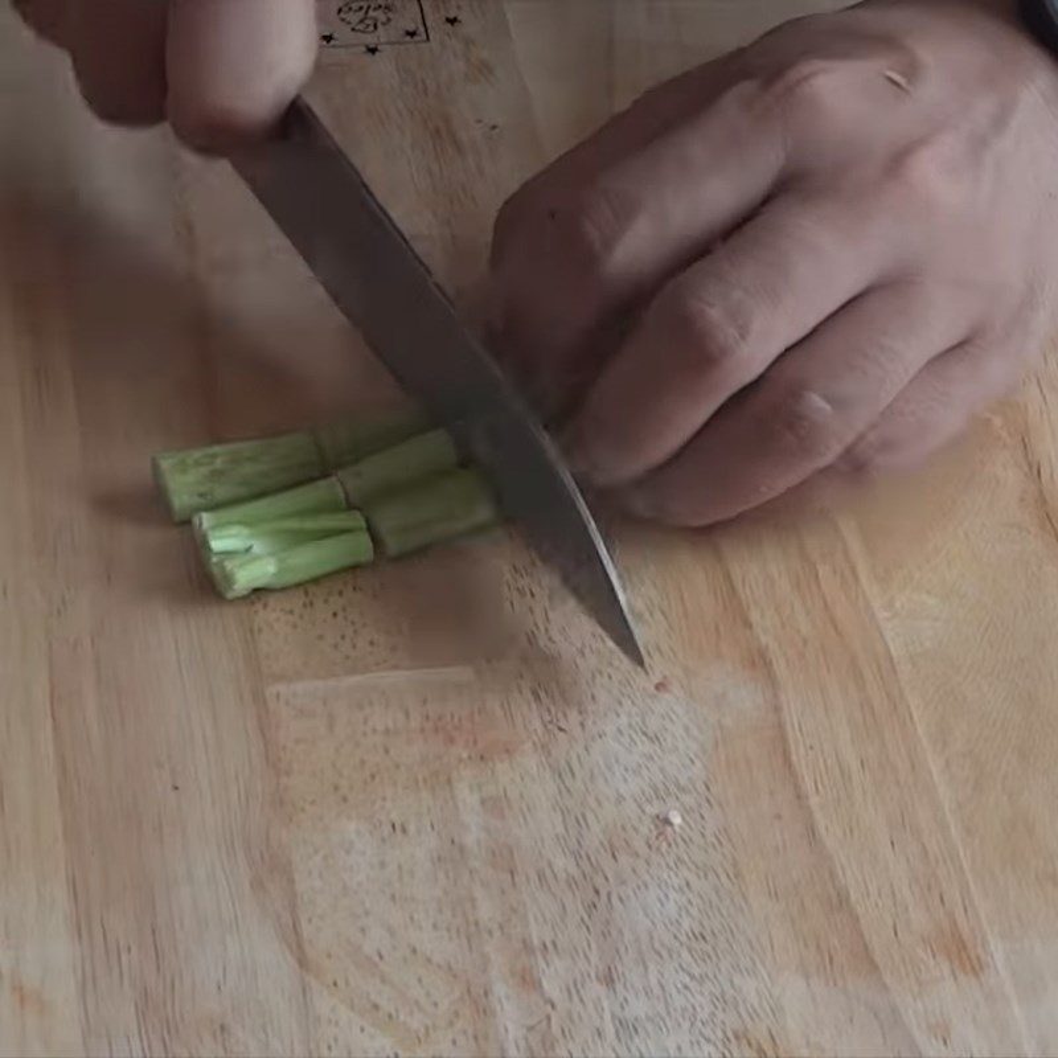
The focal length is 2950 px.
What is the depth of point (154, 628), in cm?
55.5
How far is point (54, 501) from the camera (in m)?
0.573
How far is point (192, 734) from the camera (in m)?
0.542
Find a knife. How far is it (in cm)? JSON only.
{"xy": [431, 349], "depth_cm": 57.8}
